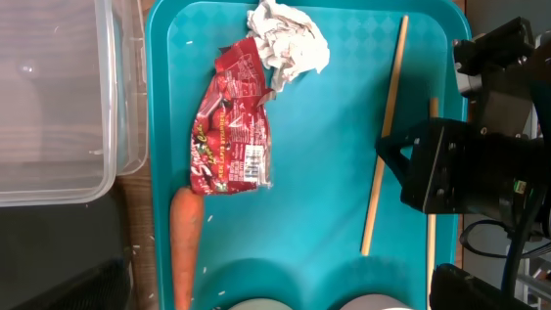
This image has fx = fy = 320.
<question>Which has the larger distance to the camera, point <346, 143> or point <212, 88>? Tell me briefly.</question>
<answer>Point <346, 143>.</answer>
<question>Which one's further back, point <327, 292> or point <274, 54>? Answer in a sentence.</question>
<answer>My answer is point <327, 292>.</answer>
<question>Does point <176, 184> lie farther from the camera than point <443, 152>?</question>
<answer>Yes.</answer>
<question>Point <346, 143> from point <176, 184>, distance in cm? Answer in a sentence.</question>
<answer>My estimate is 17 centimetres.</answer>
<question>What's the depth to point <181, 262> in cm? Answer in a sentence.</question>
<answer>I'd estimate 29 centimetres.</answer>
